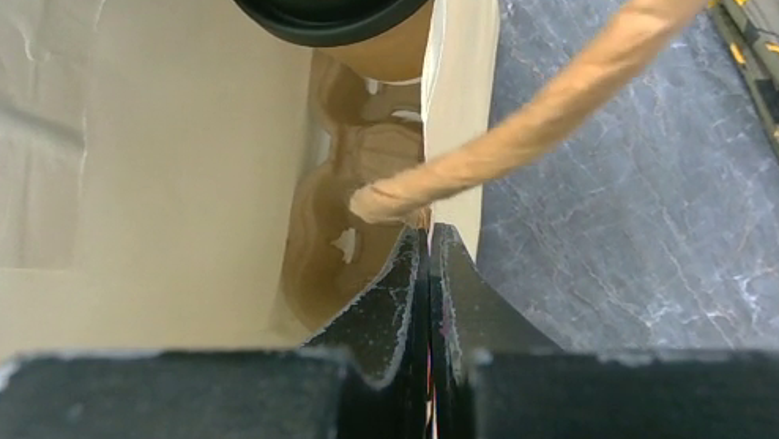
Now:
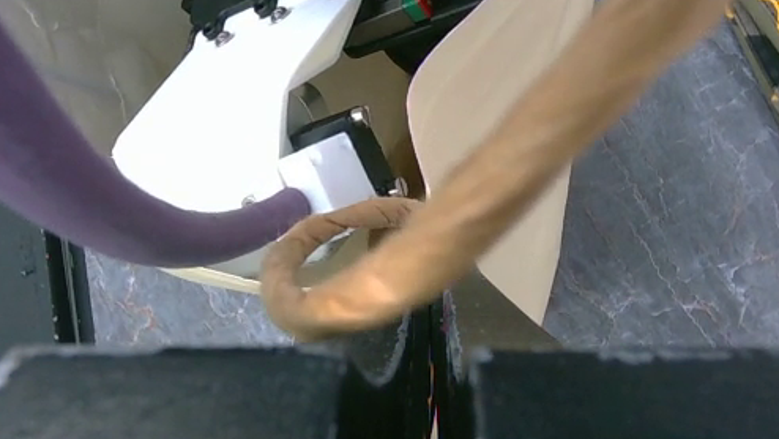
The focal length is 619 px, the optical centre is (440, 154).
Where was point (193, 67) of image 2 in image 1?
moved
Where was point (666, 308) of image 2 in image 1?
[693, 316]
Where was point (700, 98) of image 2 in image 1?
[714, 131]
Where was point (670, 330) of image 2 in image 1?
[697, 336]
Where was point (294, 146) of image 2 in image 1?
moved
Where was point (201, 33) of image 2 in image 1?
moved
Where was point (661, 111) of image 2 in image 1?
[683, 142]
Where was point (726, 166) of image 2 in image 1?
[737, 191]
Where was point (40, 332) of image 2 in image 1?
hidden
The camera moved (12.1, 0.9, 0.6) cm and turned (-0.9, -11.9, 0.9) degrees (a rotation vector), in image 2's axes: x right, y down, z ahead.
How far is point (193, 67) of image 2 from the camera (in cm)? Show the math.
Same point in image 1: it moved, so can't triangulate
Estimated depth ≈ 16.8 cm
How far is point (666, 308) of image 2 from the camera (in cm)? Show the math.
Same point in image 1: (693, 316)
Lens distortion: small
With the camera's turn undone = (693, 316) rotated by (0.9, 11.9, -0.9) degrees = (861, 319)
Shift in x = 861 - 666 = 195 px
Pixels from centre = 861 - 440 = 421 px
Depth = (focal length · move right - pixels from centre · move ahead) / shift = (619 · 12.1 - 421 · 0.6) / 195 = (7489.9 - 252.6) / 195 = 7237.3 / 195 = 37.1 cm
